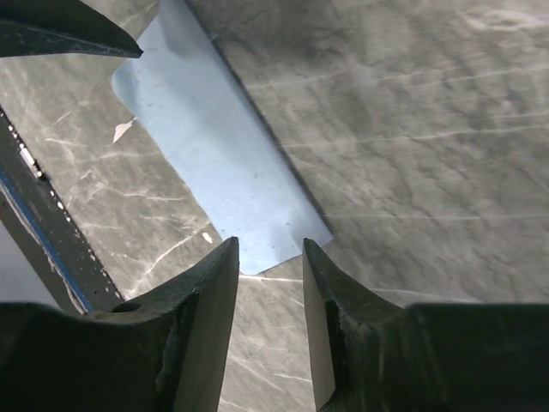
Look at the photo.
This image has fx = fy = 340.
Q: In the approach direction, what's the distance between the fingertips and the light blue cloth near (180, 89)?
A) 15 cm
B) 49 cm
C) 8 cm
D) 27 cm
A: C
Q: so is the light blue cloth left of the tool tip or what
A) Yes
B) No
A: A
